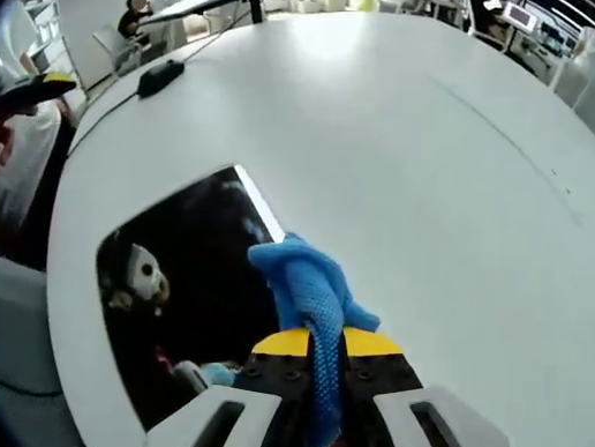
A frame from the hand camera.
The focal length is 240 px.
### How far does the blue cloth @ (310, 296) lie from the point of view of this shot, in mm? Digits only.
112

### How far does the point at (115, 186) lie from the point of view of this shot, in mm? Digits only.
208

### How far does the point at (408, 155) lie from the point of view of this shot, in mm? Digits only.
199

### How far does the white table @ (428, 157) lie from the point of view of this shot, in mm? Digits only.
197

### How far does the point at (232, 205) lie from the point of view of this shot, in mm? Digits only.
177

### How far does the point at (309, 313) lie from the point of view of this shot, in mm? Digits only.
108

